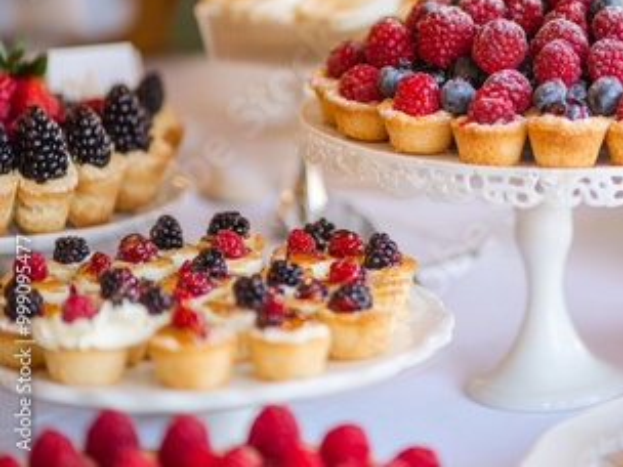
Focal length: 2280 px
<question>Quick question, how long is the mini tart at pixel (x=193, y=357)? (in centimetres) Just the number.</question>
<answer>3.6</answer>
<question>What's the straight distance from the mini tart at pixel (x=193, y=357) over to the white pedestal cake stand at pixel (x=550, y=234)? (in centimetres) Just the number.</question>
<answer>24.9</answer>
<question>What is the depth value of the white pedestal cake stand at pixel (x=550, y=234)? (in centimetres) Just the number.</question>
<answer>116.6</answer>
